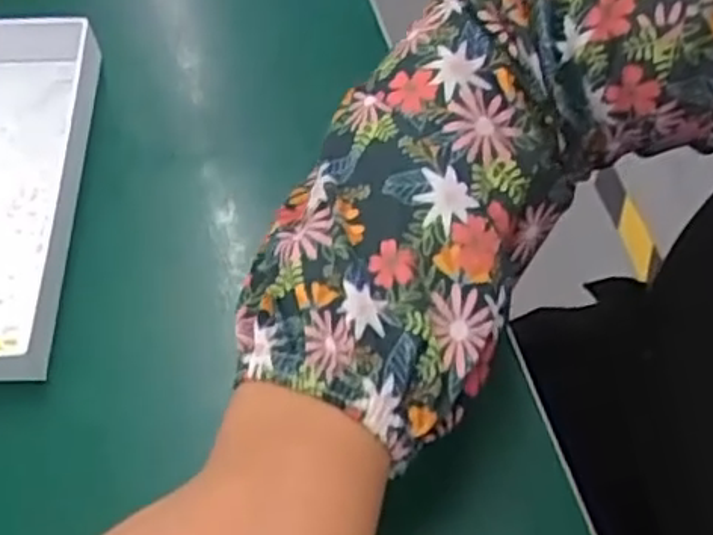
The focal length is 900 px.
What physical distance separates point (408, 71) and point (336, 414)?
132 mm

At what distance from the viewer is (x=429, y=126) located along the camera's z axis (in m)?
0.308

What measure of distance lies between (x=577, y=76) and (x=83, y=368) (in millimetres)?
221

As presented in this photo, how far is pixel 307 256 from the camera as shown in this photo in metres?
0.285

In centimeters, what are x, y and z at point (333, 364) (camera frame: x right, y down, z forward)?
(-0.7, 2.8, 26.3)

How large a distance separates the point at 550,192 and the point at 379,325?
9.5 centimetres

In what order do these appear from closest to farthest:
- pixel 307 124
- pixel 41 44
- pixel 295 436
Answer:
pixel 295 436, pixel 41 44, pixel 307 124

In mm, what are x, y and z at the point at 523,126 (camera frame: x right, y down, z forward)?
(57, -48, 313)

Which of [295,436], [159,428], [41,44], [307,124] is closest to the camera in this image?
[295,436]

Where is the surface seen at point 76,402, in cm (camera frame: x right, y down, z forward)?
(-11.3, 5.4, 35.7)

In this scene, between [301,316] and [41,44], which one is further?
[41,44]

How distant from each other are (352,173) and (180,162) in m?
0.131

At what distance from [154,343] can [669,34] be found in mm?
227

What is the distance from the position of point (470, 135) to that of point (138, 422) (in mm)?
172

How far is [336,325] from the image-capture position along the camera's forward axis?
0.892ft

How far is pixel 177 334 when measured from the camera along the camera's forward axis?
0.375 metres

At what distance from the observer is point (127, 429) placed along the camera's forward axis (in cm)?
35.4

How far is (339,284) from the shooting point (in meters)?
0.278

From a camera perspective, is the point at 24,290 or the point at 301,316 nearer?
the point at 301,316

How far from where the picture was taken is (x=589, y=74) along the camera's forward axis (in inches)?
12.11

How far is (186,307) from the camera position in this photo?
0.380m

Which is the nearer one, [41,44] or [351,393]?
[351,393]

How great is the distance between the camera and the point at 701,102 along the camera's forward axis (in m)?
0.296
